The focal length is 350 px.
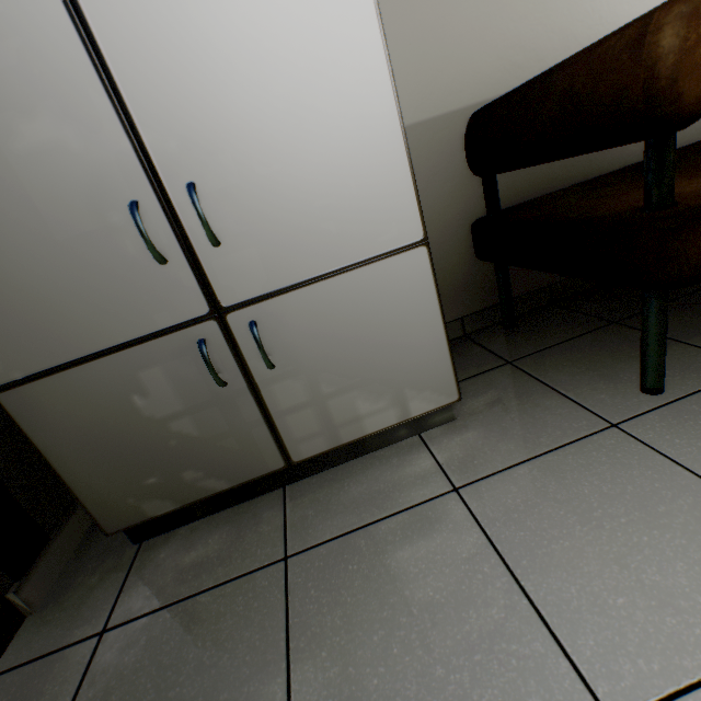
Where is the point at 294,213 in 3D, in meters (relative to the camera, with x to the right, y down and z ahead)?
(-0.14, -0.35, 0.88)

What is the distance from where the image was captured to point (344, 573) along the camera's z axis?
0.86 meters

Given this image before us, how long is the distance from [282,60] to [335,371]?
762mm

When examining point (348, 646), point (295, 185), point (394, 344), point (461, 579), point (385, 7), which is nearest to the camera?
point (348, 646)

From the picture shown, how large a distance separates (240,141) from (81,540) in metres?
1.45

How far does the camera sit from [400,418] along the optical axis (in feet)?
3.76

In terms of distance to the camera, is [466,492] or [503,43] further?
[503,43]

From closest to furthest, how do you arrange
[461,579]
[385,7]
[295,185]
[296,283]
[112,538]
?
[461,579] < [295,185] < [296,283] < [112,538] < [385,7]

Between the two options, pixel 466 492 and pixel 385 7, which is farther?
pixel 385 7

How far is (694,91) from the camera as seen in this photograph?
706 millimetres

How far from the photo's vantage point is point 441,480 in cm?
102

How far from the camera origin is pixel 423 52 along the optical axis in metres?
1.39

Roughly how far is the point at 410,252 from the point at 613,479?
0.77m

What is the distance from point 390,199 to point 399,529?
86 centimetres

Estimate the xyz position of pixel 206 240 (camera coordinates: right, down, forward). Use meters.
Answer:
(-0.35, -0.27, 0.86)

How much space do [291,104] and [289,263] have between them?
14.0 inches

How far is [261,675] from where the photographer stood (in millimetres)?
715

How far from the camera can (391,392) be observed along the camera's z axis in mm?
1106

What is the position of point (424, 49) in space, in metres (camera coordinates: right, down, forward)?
(0.29, -1.19, 1.39)

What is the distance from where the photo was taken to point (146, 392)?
0.96 metres

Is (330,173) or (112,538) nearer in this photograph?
(330,173)

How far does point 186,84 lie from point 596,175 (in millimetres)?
1829

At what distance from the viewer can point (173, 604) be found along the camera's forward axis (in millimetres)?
924
